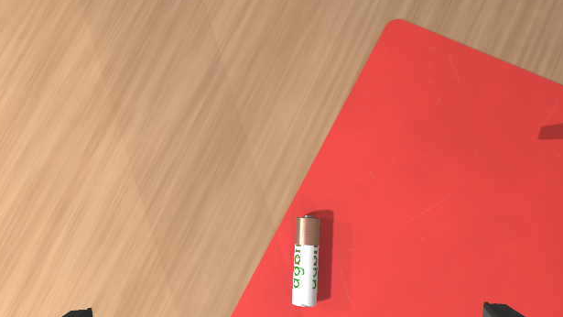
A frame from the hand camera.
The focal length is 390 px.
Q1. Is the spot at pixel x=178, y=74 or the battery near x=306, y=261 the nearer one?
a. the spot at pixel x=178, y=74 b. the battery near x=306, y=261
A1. b

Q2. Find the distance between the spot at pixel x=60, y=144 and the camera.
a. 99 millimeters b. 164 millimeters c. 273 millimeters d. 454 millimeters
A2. c

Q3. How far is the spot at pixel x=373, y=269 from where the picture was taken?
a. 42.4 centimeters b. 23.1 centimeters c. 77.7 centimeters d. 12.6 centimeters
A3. b

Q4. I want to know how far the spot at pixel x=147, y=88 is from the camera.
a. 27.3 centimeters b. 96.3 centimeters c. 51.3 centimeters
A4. a

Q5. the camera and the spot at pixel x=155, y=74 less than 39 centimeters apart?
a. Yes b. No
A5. a

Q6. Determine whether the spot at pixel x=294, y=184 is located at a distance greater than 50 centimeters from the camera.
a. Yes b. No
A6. b

